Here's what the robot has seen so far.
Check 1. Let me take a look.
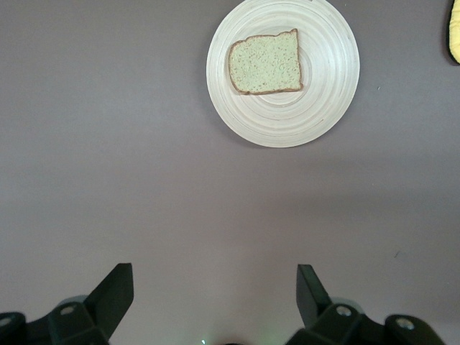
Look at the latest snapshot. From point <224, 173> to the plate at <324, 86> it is 27.9 cm.
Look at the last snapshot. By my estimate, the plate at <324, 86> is 57.2 cm from the camera.
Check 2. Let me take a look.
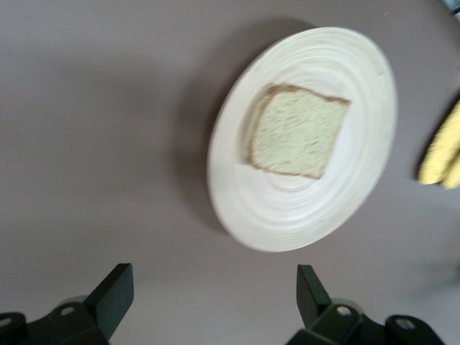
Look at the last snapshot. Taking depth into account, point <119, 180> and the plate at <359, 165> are 36.2 cm apart.
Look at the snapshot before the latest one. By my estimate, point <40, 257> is 69.4 cm from the camera.
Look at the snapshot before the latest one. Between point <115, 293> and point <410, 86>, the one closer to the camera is point <115, 293>.
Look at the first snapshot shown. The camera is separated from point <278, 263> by 66.0 cm.
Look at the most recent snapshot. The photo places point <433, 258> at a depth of 79.7 cm.
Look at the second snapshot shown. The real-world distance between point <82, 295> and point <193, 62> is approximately 30.0 cm.
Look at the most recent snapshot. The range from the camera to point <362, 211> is 54.7 cm.
